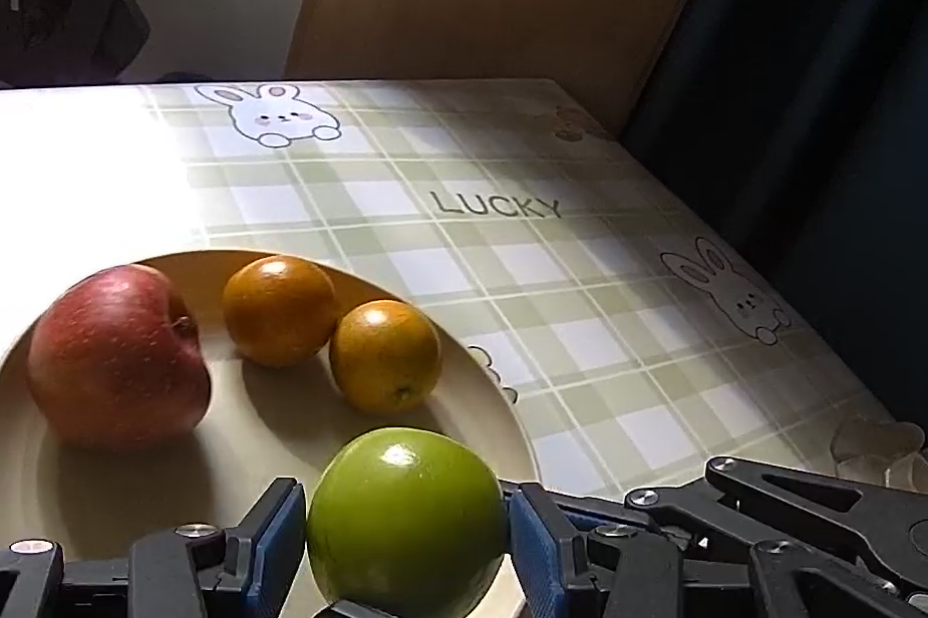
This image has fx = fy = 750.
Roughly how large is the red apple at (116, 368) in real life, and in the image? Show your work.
True span ≈ 5.8 cm
Opposite edges: (86, 277), (143, 448)
Span in the image = sqrt((143 - 86)^2 + (448 - 277)^2) = 180 px
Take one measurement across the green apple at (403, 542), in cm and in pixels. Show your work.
True span ≈ 3.9 cm
Opposite edges: (385, 611), (433, 432)
Span in the image = sqrt((433 - 385)^2 + (611 - 432)^2) = 185 px
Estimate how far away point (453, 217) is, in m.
0.429
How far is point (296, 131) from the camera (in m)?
0.448
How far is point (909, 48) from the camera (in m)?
0.411
